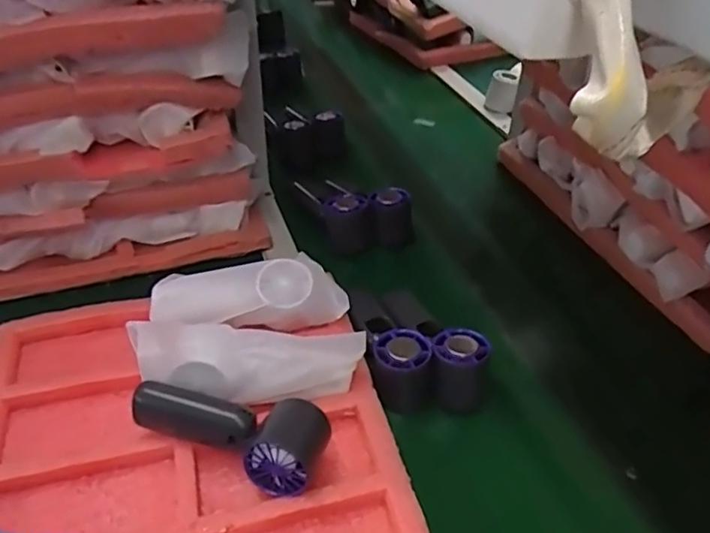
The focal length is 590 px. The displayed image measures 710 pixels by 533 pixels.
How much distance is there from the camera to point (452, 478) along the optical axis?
2.081ft

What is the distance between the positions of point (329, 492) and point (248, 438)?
7.6 centimetres

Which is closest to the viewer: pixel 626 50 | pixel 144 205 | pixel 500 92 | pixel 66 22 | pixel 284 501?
pixel 626 50

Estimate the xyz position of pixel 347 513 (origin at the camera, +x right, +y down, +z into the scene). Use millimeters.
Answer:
(-5, 190, 456)

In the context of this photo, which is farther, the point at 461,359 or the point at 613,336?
the point at 613,336

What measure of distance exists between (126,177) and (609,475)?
678 mm

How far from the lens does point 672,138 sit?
60.3 centimetres

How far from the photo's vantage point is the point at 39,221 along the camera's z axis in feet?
2.05

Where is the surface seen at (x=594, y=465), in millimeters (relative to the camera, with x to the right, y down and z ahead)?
(306, 255, 761)

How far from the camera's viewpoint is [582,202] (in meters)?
0.76

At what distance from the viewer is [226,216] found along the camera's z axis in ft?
2.35

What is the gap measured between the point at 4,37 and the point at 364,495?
1.630 ft

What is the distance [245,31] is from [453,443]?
19.48 inches

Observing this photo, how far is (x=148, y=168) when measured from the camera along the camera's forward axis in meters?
0.64

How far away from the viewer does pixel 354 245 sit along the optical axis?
72.9 cm

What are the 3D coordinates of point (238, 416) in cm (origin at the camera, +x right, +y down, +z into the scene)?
(-9.1, 11.7, 46.2)

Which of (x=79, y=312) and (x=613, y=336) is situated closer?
(x=79, y=312)

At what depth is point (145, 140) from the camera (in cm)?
63.8

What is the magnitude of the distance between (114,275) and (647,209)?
61.4 centimetres

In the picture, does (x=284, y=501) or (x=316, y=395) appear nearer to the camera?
(x=284, y=501)

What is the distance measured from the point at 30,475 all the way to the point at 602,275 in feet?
2.18

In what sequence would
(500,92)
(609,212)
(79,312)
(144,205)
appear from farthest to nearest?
(500,92), (609,212), (144,205), (79,312)

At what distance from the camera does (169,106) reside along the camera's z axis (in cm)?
61.7
